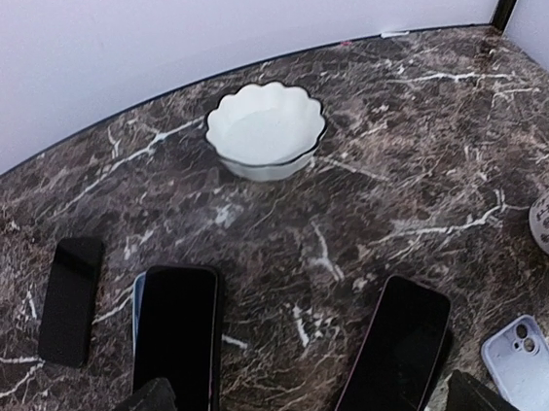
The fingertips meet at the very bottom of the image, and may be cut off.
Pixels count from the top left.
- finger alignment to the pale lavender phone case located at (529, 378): Right 23.0 cm, down 16.7 cm
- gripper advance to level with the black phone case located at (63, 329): 14.7 cm
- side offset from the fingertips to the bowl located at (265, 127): Left 5.2 cm
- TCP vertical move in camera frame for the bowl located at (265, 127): Up
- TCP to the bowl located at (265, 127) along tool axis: 35.3 cm
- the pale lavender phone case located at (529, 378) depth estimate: 26.5 cm
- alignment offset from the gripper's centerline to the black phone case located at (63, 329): Left 26.0 cm, down 13.1 cm
